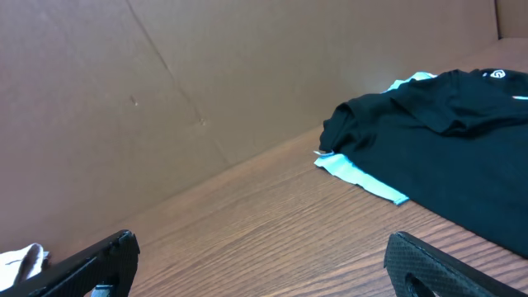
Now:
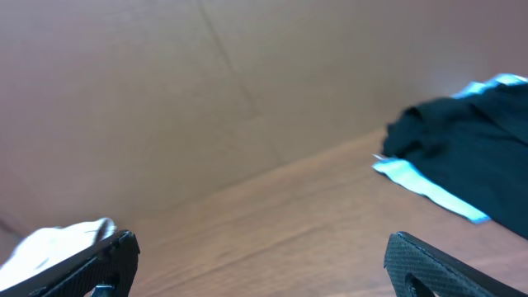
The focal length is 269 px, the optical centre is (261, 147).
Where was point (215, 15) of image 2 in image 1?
[147, 17]
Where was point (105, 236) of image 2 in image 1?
[34, 264]
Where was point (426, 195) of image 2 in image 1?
[359, 185]
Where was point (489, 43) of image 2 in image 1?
[404, 44]
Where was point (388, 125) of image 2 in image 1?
[324, 122]
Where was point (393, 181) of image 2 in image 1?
[331, 174]
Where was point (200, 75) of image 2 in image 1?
[134, 80]
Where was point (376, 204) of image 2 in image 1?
[316, 197]
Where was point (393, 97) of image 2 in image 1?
[329, 95]
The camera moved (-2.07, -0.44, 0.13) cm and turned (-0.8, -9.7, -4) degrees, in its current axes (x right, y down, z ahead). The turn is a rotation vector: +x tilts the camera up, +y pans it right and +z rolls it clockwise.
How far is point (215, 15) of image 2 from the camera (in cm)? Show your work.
Same point in image 1: (147, 17)
Lens distortion: small
Without the rotation = (147, 17) rotated by (0.8, 9.7, 4) degrees = (206, 13)
Shift in x = 206 − 215 = -9 px, too small to triangulate
Depth ≈ 53.3 cm
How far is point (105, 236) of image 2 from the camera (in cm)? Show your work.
Same point in image 1: (34, 264)
Lens distortion: small
Without the rotation = (34, 264) rotated by (0.8, 9.7, 4) degrees = (97, 234)
Shift in x = 97 − 105 = -8 px, too small to triangulate
Depth ≈ 66.4 cm
